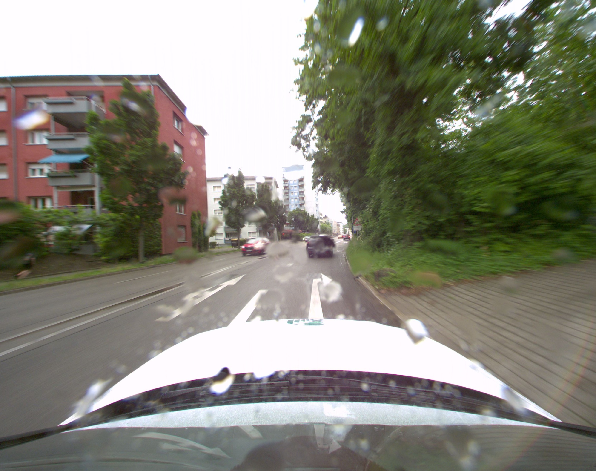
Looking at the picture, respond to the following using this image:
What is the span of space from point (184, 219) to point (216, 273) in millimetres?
16049

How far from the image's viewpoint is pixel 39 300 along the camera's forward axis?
6282 millimetres

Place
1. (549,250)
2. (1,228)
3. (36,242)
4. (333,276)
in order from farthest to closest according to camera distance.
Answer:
1. (36,242)
2. (1,228)
3. (333,276)
4. (549,250)

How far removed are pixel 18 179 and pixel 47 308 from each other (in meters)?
22.5

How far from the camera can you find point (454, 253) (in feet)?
19.4

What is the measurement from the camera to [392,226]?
25.4 ft

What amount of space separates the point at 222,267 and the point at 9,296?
6.93 m

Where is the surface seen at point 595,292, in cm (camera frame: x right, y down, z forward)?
(465, 92, 353)

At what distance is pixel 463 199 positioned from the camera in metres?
6.02

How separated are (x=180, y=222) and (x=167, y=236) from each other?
8.75 feet

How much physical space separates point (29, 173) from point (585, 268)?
32325mm

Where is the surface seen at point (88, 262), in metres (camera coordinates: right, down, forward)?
(-13.49, 1.78, 14.09)

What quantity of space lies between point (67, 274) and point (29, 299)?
450 cm

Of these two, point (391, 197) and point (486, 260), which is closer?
point (486, 260)

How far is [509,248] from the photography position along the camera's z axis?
19.4 ft

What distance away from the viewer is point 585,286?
381cm

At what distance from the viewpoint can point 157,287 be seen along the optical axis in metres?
7.23

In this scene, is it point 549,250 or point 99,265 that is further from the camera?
point 99,265

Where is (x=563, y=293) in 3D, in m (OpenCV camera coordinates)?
(4.36, 0.98, 3.72)

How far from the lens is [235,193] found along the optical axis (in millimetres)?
27460

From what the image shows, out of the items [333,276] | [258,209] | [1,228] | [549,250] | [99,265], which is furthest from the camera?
[258,209]

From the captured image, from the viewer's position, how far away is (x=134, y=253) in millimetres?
16310

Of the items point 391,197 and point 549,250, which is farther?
point 391,197
